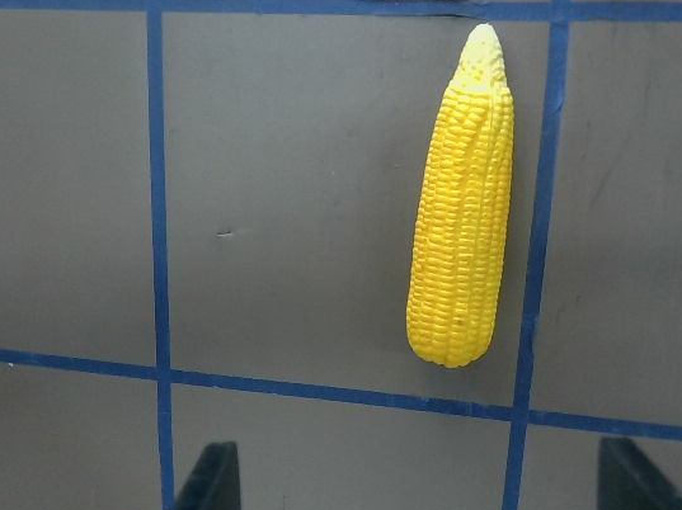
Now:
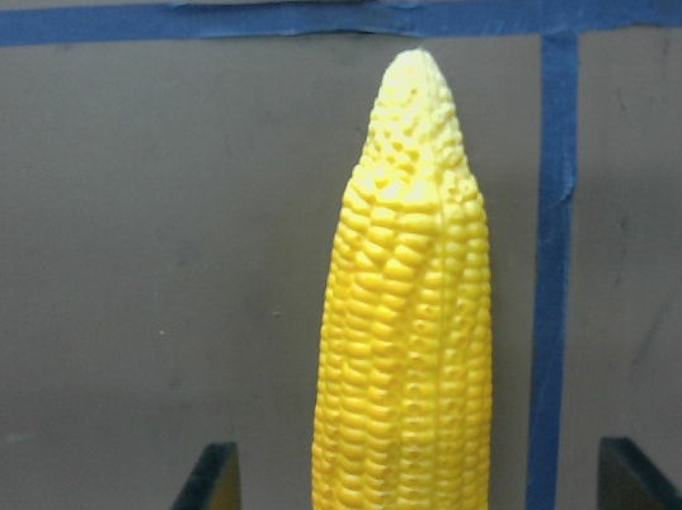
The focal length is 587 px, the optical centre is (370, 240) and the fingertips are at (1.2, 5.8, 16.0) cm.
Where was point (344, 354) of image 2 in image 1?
[439, 168]
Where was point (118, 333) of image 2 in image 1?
[309, 172]
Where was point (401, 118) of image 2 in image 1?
[476, 54]
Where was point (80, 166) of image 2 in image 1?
[303, 79]
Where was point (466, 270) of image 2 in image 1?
[501, 129]
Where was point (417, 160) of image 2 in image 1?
[482, 74]
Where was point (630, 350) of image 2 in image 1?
[589, 196]
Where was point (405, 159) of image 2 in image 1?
[477, 73]
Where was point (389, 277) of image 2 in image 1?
[464, 128]
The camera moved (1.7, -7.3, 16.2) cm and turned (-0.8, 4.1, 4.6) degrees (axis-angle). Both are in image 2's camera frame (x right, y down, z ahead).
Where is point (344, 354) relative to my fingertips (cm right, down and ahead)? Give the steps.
Match in image 1: (439, 168)
Lens distortion: small
Without the rotation = (439, 168) rotated by (0.8, -4.1, -4.6) degrees = (391, 156)
Disparity in y = 156 − 354 = -198 px
Pixels from centre = 156 − 240 = -84 px
Depth = (focal length × move down − pixels from centre × move ahead) / disparity = (587 × (-7.3) − (-84) × 16.2) / (-198) = (-4285.1 − (-1360.8)) / (-198) = -2924.3 / (-198) = 14.8 cm
Right of the camera = (x − centre x) × depth / focal length = (344 − 370) × 14.8 / 587 = -0.7 cm
Down from the camera = (y − centre y) × depth / focal length = (354 − 240) × 14.8 / 587 = 2.9 cm
From the fingertips = (right, down, depth) − fingertips = (-0.7, 2.9, 14.8) − (1.2, 5.8, 16.0) = (-1.9, -2.9, -1.2) cm
Between the fingers? no
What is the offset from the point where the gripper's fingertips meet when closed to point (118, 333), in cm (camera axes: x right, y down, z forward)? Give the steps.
Match in image 1: (309, 172)
Lens distortion: small
Without the rotation = (309, 172) rotated by (0.8, -4.1, -4.6) degrees = (260, 170)
Disparity in y = 170 − 333 = -163 px
Pixels from centre = 170 − 240 = -70 px
Depth = (focal length × move down − pixels from centre × move ahead) / disparity = (587 × (-7.3) − (-70) × 16.2) / (-163) = (-4285.1 − (-1134)) / (-163) = -3151.1 / (-163) = 19.3 cm
Right of the camera = (x − centre x) × depth / focal length = (118 − 370) × 19.3 / 587 = -8.3 cm
Down from the camera = (y − centre y) × depth / focal length = (333 − 240) × 19.3 / 587 = 3.1 cm
From the fingertips = (right, down, depth) − fingertips = (-8.3, 3.1, 19.3) − (1.2, 5.8, 16.0) = (-9.5, -2.7, 3.3) cm
Between the fingers? no
